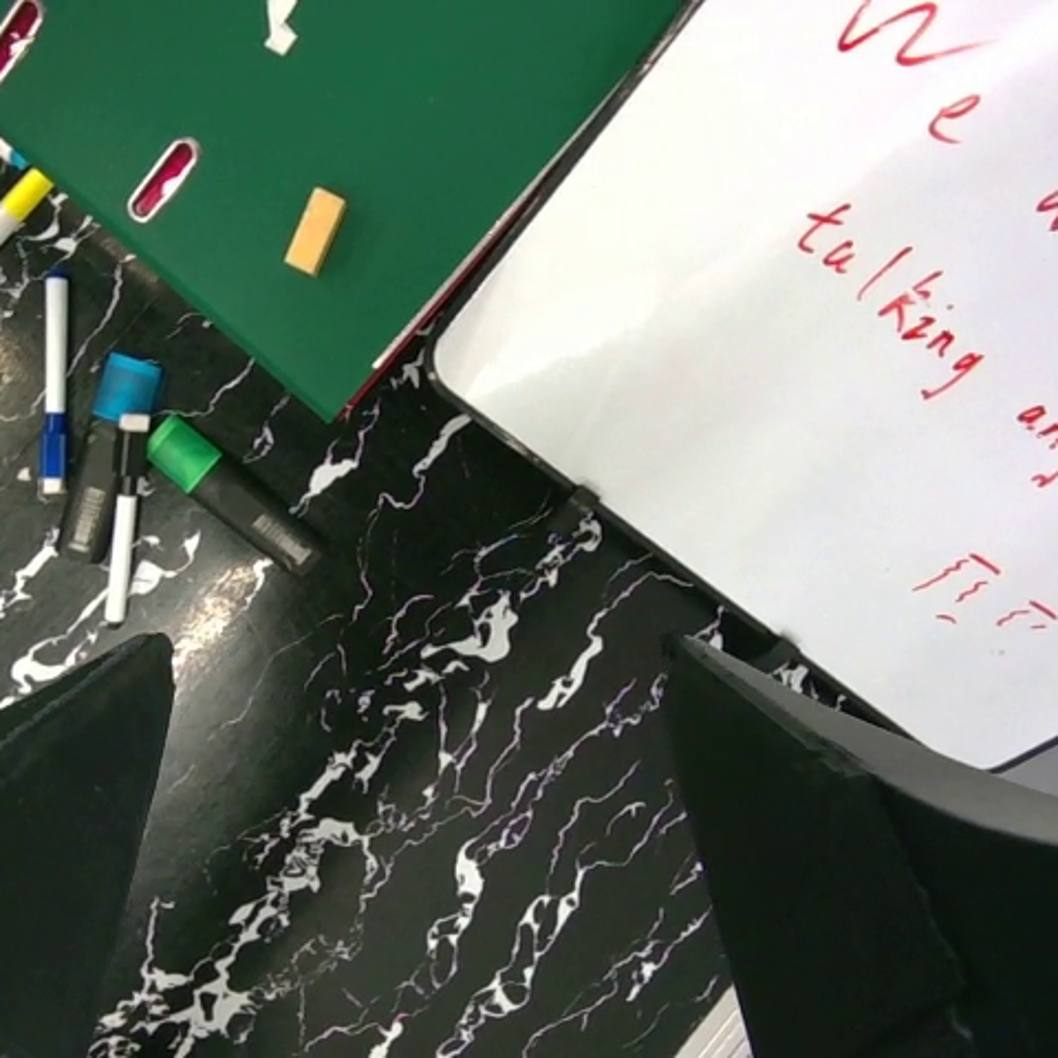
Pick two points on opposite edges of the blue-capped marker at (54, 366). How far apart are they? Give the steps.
True size ≈ 11.2 cm
Edges: (54, 270), (54, 494)
Size in the image = 494 − 270 = 224 px
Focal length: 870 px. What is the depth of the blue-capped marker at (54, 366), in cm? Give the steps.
Depth = focal length × true size / size in the image = 870 × 11.2 / 224 = 43.5 cm
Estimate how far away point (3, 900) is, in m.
0.09
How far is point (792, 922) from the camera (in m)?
0.10
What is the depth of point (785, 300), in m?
0.38
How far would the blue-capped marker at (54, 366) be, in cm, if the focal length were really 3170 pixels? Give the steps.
Depth = focal length × true size / size in the image = 3170 × 11.2 / 224 = 158.5 cm
